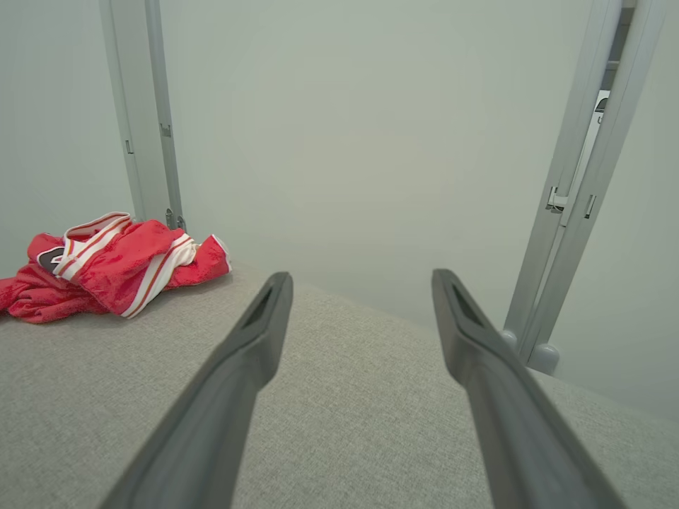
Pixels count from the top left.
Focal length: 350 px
[INFO] nearer of pixel (415,407) and the garment at pixel (109,268): pixel (415,407)
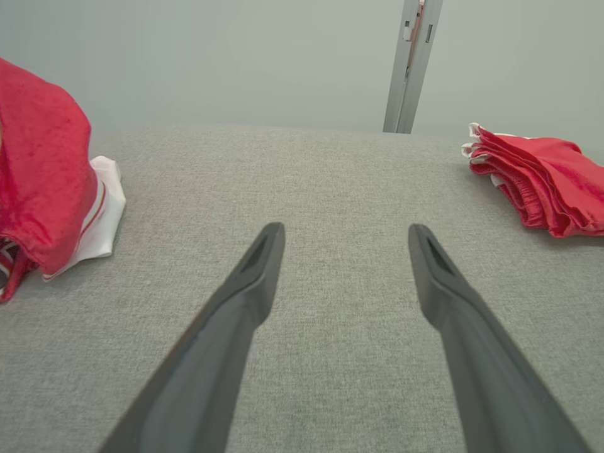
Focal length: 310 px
[INFO] nearer of pixel (219,78) and the folded garment at pixel (569,188): the folded garment at pixel (569,188)
